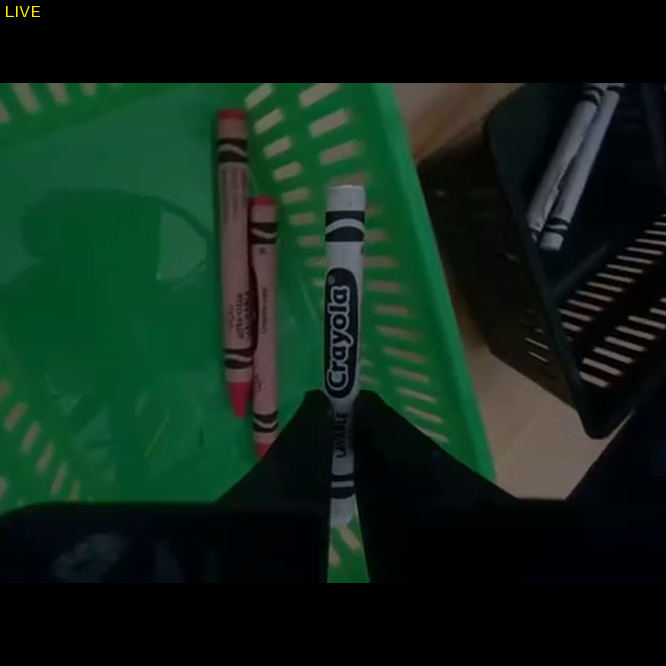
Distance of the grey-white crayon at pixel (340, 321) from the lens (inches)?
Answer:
Approximately 3.9 inches
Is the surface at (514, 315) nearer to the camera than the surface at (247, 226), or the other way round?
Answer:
The surface at (247, 226)
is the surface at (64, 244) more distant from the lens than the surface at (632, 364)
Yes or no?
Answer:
No
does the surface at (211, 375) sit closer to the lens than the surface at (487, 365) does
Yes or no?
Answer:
Yes
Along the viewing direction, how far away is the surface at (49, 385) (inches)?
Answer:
Approximately 4.8 inches
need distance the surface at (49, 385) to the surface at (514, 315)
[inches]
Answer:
Approximately 5.7 inches
